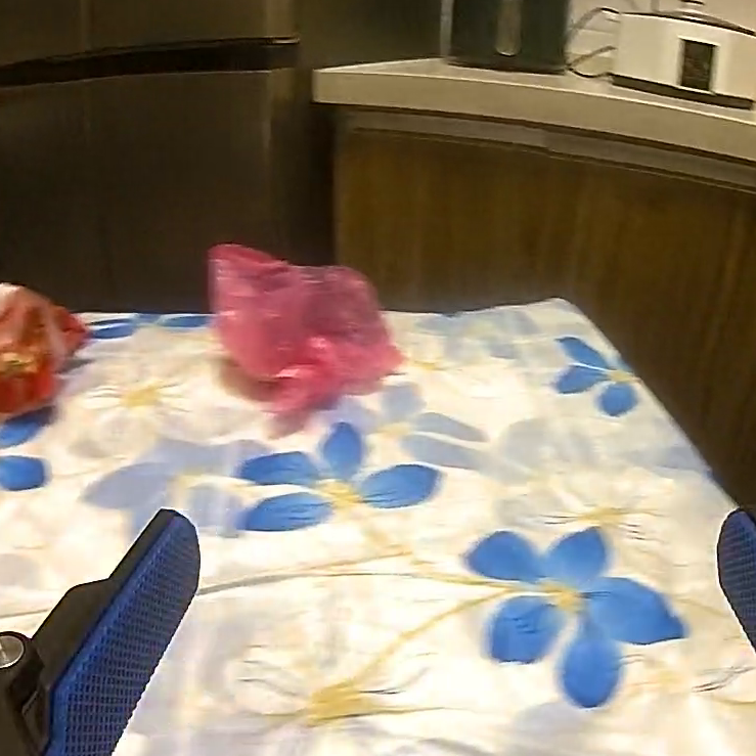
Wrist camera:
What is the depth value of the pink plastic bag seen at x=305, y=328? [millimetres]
363 millimetres.
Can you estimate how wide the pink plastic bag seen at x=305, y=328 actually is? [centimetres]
10 centimetres.
